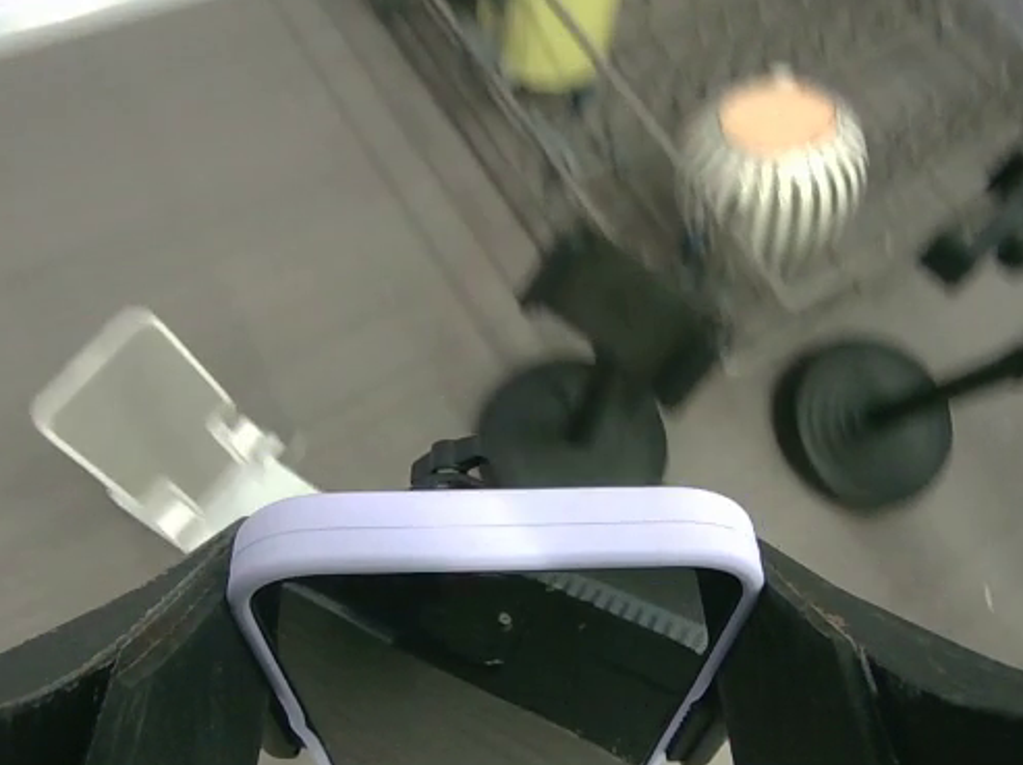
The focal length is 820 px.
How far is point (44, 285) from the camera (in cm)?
46.1
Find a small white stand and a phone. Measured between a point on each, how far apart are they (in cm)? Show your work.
Small white stand: at (135, 411), depth ≈ 34.6 cm
Phone: at (482, 658), depth ≈ 12.5 cm
Gap across the image ≈ 16.3 cm
Depth gap = 34.6 - 12.5 = 22.1 cm
Straight-line distance = √(gap across the image² + depth gap²) = √(16.3² + 22.1²) = 27.5 cm
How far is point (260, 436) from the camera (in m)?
0.40
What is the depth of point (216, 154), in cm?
50.9
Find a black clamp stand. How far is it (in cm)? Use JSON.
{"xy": [866, 432], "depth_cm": 49.2}
